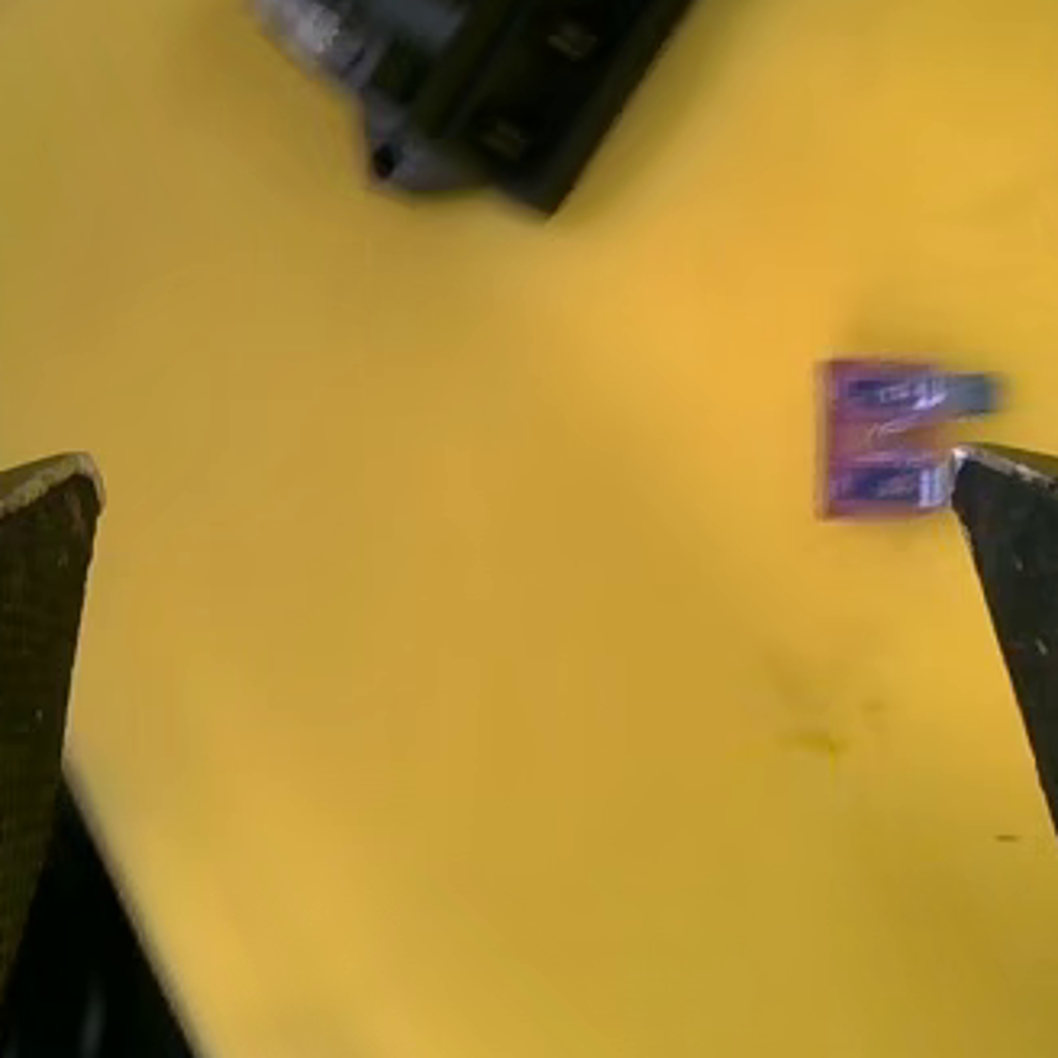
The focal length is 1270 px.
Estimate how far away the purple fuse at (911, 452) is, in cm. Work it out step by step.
Physical size ≈ 1.7 cm
Endpoints: (911, 362), (911, 514)
Size in pixels = 514 - 362 = 152 px
Distance from the camera = focal length * physical size / size in pixels = 1270 * 1.7 / 152 = 14.2 cm
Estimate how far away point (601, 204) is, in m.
0.174
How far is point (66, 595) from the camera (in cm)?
9.5
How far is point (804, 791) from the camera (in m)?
0.141
